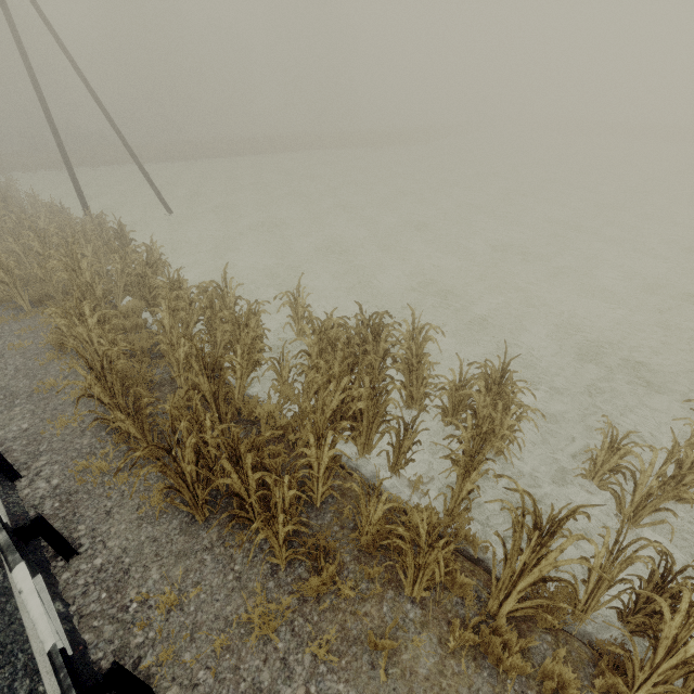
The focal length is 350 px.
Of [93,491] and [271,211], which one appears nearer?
[93,491]

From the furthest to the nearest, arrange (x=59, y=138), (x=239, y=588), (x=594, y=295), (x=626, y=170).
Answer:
(x=626, y=170) → (x=59, y=138) → (x=594, y=295) → (x=239, y=588)

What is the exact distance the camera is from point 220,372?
529 cm

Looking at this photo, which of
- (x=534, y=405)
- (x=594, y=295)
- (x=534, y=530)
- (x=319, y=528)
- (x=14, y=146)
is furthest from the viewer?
(x=14, y=146)

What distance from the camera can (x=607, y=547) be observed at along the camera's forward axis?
3.96 metres

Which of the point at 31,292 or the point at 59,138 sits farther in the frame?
the point at 59,138

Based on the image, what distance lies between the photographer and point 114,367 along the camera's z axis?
5.42 meters

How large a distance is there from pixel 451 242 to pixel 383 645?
1548 cm

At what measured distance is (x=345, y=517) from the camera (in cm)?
480

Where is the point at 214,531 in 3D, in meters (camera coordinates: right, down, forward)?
(-1.78, 2.48, 4.65)

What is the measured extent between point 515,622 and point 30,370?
32.5 ft

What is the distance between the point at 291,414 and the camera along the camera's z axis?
6.97m

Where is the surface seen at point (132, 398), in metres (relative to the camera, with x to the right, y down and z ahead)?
(-3.59, 0.86, 5.82)

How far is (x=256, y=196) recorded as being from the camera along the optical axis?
24.4m

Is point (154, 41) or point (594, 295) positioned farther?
point (154, 41)

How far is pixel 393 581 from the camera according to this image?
4.13 meters

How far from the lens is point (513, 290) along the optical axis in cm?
1182

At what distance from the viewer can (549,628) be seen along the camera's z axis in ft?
12.7

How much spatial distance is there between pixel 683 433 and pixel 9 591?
10.6m
